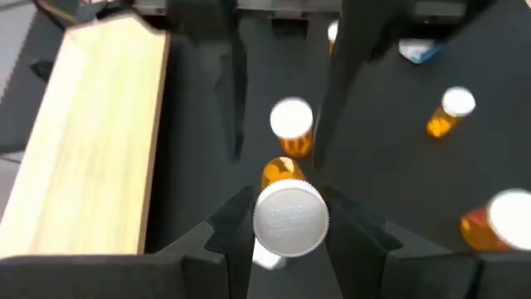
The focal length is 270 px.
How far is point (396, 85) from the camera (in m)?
0.34
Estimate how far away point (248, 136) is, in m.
0.36
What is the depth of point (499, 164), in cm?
28.0
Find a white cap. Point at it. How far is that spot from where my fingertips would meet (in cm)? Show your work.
Where the fingertips would meet: pixel (292, 199), depth ≈ 11.0 cm
White cap: pixel (290, 219), depth ≈ 8.6 cm
Ahead = object depth - fingertip depth = 8.6 - 11.0 = -2.4 cm
Right of the fingertips ≈ -0.3 cm
Down from the fingertips ≈ 0.2 cm
Straight-line distance = sqrt(ahead^2 + right^2 + down^2) = sqrt((-2.4)^2 + (-0.3)^2 + 0.2^2) = 2.4 cm
